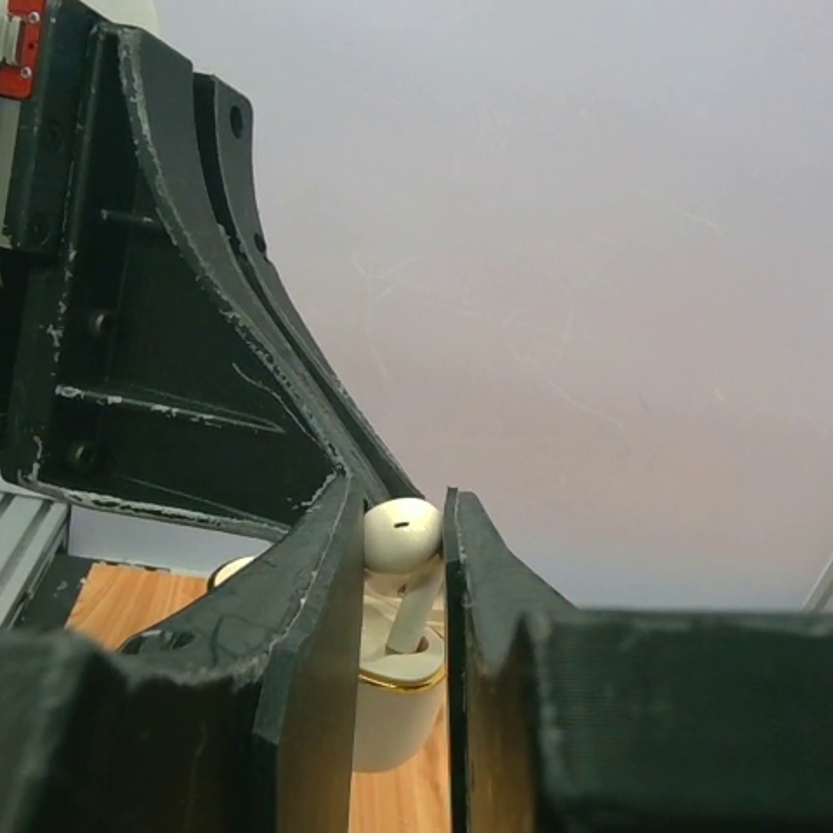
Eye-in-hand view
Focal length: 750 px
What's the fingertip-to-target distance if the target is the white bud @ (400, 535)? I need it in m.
0.013
